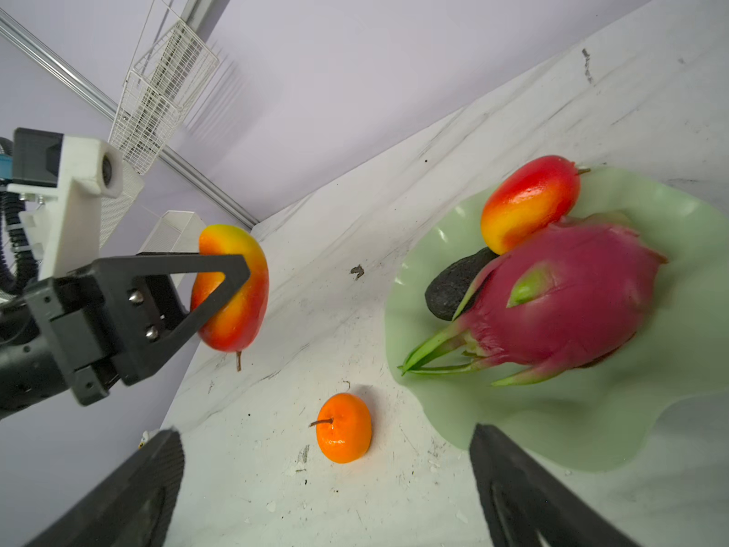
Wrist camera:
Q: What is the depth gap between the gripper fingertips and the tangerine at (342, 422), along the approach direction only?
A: ~14.9 cm
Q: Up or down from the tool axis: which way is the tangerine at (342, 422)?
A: down
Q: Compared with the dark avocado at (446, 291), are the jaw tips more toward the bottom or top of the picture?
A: bottom
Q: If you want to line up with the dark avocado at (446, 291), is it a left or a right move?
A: right
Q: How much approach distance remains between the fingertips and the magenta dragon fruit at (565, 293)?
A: ~10.3 cm
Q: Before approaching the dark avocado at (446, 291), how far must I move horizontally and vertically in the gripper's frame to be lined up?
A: right: 11.6 cm / down: 6.0 cm
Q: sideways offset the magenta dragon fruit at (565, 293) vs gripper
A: right: 15.4 cm
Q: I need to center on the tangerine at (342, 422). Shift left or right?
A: right
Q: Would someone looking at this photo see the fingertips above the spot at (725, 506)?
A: yes
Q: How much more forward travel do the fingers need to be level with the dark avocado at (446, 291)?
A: ~18.2 cm
